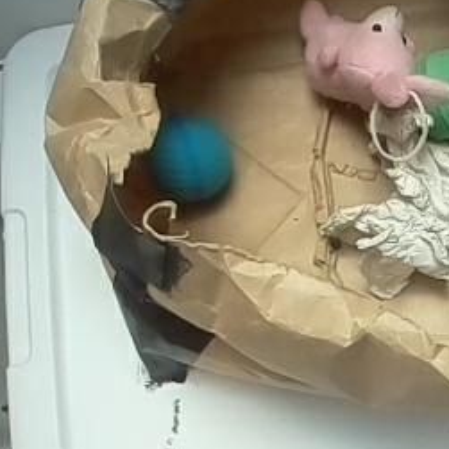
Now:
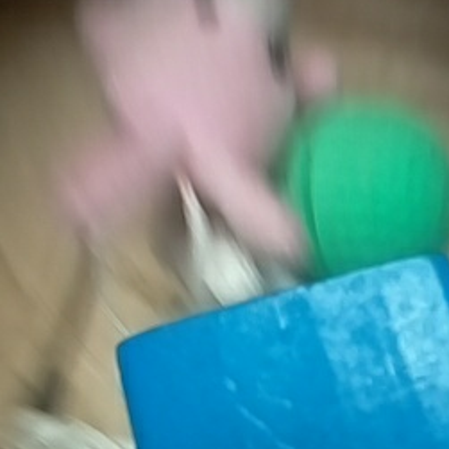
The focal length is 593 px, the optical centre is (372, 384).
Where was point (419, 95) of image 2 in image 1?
[445, 40]
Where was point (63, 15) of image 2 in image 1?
[255, 60]
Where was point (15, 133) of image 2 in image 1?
[259, 124]
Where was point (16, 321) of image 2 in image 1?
[301, 207]
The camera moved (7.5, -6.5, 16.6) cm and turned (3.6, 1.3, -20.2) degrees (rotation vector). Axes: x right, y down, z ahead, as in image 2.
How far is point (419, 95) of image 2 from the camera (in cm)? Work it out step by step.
Match in image 1: (445, 40)
Lens distortion: too large to triangulate
Depth by eye ≈ 14.6 cm
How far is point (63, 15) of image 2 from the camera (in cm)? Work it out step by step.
Match in image 1: (255, 60)
Lens distortion: too large to triangulate
Depth by eye ≈ 15.2 cm
